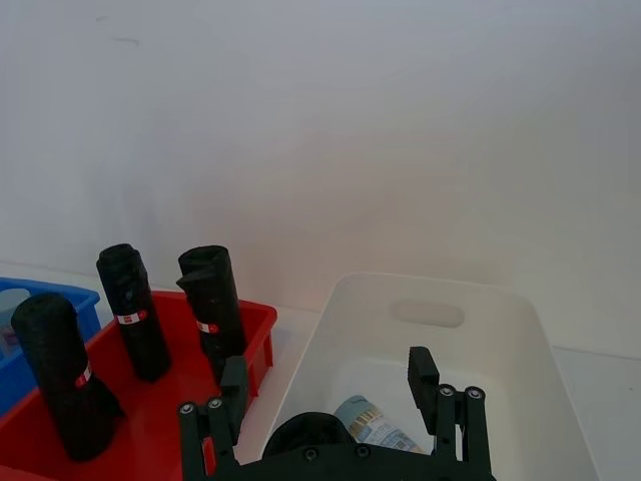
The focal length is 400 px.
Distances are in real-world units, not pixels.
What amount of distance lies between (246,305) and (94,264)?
340 millimetres

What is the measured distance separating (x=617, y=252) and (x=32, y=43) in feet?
2.390

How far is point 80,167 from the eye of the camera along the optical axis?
1.844 feet

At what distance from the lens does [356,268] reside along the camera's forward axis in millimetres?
512

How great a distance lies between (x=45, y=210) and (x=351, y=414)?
1.888ft

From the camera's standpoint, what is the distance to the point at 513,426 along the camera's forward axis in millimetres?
359

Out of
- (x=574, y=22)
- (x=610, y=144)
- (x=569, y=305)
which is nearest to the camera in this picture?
(x=574, y=22)

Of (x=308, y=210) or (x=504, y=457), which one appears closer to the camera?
(x=504, y=457)

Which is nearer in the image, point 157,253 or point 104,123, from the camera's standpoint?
point 104,123

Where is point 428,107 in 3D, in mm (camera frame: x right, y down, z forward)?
(111, -135, 400)

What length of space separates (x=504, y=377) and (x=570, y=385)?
3.76 inches

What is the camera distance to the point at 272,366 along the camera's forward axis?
0.468 meters

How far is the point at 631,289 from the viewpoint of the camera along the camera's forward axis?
0.424 meters

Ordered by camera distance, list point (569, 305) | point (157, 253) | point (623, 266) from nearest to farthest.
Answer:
point (623, 266) → point (569, 305) → point (157, 253)

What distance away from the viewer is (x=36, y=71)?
0.510 metres

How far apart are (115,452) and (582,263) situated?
1.690 feet

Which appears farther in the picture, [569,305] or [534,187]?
[569,305]

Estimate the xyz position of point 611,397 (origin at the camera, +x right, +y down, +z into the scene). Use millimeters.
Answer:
(309, 165, 413)

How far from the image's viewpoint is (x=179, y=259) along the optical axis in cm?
37.3

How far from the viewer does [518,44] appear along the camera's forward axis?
355 mm

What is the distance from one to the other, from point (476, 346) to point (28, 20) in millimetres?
649

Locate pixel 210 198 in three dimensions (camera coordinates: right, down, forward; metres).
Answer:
(-0.144, -0.056, 0.526)

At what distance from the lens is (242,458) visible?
366 millimetres
